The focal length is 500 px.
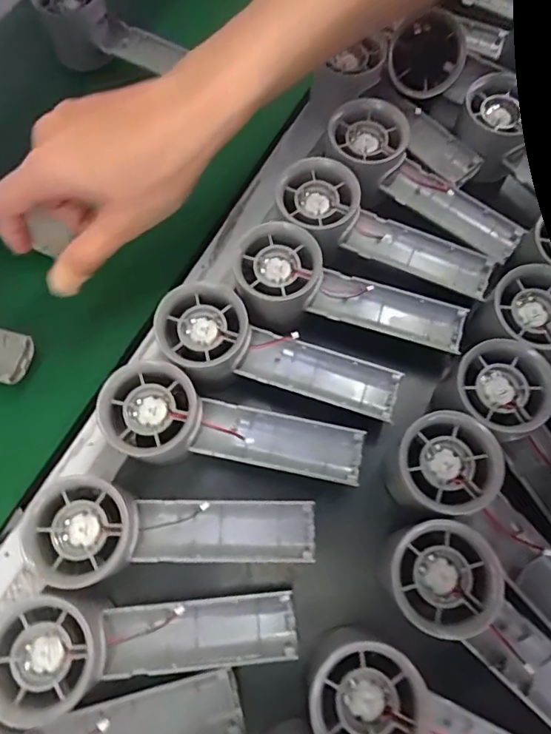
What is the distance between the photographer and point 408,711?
247 millimetres

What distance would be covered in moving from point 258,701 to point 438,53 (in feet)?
1.51

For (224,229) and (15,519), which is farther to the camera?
(224,229)

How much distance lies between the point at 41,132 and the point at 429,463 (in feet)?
0.90

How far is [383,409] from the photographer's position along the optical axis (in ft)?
1.04

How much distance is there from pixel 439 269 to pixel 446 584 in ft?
0.68

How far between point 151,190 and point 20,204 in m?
0.07

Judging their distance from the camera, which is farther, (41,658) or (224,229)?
(224,229)

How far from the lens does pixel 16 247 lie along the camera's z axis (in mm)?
302

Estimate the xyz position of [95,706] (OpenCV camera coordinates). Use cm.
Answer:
(-9.5, 18.0, 26.3)

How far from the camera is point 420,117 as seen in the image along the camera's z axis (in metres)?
0.39

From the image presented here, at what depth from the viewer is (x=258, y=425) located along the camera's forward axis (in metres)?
0.32

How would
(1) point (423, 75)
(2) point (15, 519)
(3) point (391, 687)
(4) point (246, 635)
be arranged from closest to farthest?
(3) point (391, 687), (4) point (246, 635), (2) point (15, 519), (1) point (423, 75)

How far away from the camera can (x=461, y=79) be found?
1.259 ft

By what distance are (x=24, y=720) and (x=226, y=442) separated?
170mm

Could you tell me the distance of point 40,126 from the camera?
251 millimetres

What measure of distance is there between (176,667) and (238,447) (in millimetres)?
124

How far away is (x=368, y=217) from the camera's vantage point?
0.36 meters

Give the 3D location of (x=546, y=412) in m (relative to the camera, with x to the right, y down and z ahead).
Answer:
(0.156, 0.026, 0.287)

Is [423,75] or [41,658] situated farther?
[423,75]

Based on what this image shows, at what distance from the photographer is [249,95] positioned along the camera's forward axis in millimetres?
252

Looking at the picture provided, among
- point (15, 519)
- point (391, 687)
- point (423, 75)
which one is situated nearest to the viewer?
point (391, 687)

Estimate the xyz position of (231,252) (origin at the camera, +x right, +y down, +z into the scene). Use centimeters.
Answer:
(-3.4, -8.8, 38.2)
